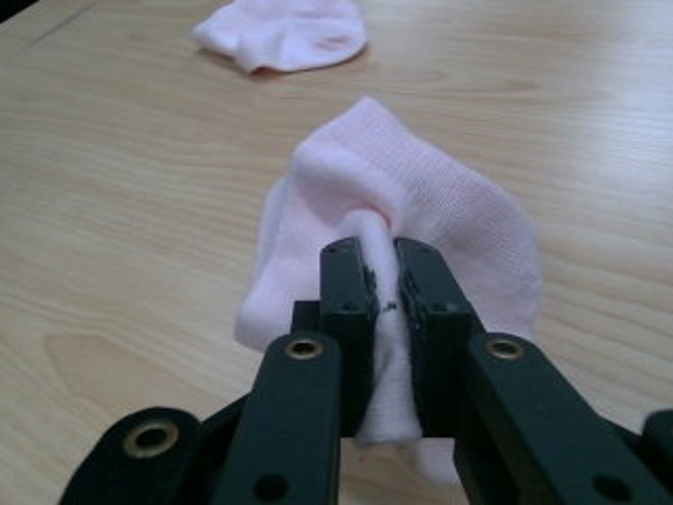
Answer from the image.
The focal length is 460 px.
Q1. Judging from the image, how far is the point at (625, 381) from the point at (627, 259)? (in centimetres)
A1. 5.1

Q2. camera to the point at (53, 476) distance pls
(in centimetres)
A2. 15.5

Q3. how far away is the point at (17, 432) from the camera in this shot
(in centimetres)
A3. 16.7

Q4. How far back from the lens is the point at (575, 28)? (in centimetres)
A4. 27.5

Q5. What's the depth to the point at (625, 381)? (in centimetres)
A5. 14.6

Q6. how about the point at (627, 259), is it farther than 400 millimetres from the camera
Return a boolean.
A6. false

